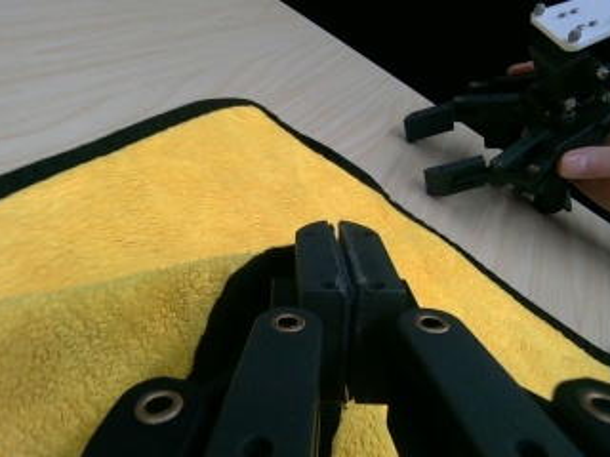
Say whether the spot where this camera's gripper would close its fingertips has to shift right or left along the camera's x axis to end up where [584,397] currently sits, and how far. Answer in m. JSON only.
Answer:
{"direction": "right", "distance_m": 0.030}

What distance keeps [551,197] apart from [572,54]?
128mm

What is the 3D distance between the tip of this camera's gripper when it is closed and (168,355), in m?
0.06

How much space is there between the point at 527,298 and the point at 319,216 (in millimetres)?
149

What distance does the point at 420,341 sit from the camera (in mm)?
66

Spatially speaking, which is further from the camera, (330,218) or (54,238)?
(330,218)

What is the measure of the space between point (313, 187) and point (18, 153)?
152mm

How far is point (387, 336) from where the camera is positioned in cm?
7.7

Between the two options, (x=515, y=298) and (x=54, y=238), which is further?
(x=515, y=298)

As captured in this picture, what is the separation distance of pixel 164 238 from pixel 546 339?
8.69 inches

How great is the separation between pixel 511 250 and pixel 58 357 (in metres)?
0.29

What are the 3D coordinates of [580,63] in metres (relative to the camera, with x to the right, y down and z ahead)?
(0.171, -0.103, 0.258)

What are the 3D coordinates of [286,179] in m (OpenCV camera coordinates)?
(-0.011, -0.029, 0.247)

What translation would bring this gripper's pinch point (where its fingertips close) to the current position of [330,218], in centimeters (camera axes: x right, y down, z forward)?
(0.7, -1.4, 12.6)

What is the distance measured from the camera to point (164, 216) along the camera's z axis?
0.615ft

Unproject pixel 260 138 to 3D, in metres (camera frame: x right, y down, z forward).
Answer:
(-0.029, -0.057, 0.262)

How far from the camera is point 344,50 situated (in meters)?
0.45

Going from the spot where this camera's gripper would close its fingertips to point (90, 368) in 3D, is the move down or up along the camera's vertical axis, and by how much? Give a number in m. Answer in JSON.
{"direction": "down", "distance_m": 0.031}

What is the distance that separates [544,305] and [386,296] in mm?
241

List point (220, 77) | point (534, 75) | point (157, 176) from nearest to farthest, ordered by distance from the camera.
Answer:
point (157, 176) → point (220, 77) → point (534, 75)

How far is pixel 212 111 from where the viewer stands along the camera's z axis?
26.1cm

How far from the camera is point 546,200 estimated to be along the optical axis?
354 millimetres

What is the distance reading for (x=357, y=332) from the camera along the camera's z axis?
80mm

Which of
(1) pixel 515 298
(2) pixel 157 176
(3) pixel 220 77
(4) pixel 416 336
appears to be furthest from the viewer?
(3) pixel 220 77

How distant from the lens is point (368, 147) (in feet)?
1.05

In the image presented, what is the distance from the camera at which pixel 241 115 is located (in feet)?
0.89

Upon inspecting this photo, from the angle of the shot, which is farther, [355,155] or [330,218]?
[355,155]
